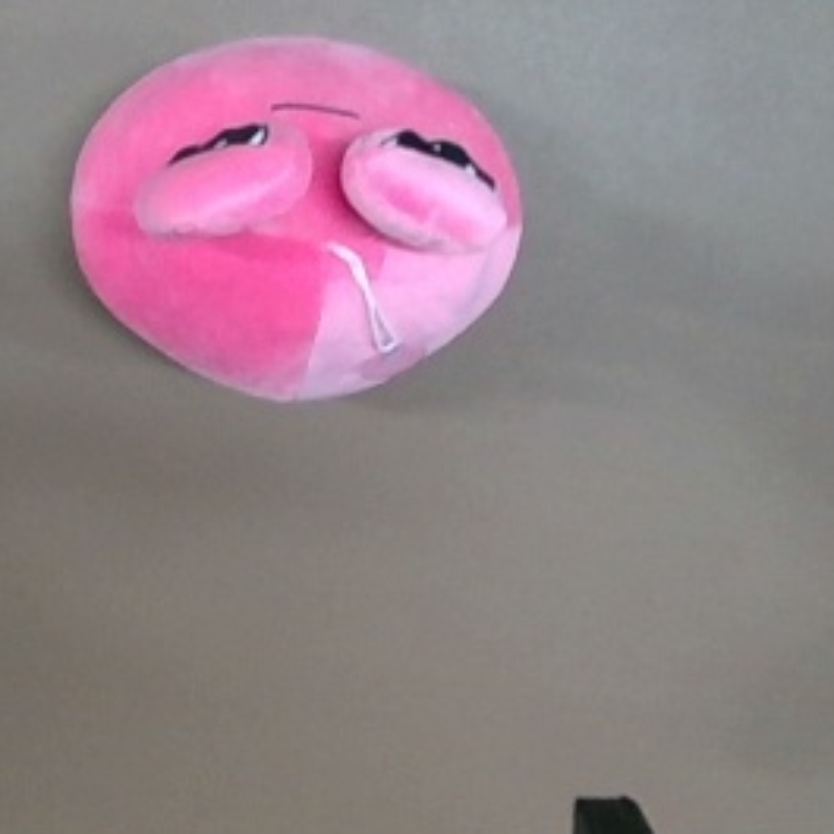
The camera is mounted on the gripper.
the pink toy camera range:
18.2 inches.
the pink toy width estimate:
7.5 inches.
